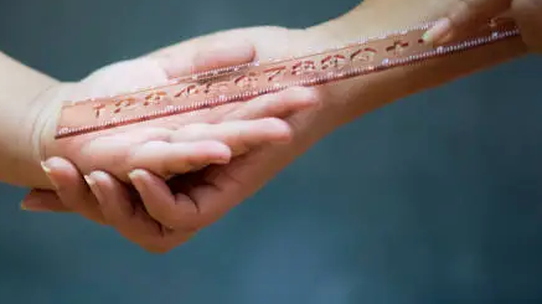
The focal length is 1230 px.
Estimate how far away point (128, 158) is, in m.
0.560
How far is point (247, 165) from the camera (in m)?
0.583
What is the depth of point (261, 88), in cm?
56.6
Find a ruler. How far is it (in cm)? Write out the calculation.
Position in the image: (268, 78)
Endpoints: (60, 123), (514, 26)
Size in pixels = sqrt((514 - 60)^2 + (123 - 26)^2) = 464 px
Actual size: about 21.5 cm
Depth = focal length * actual size / size in pixels = 1230 * 21.5 / 464 = 57.0 cm
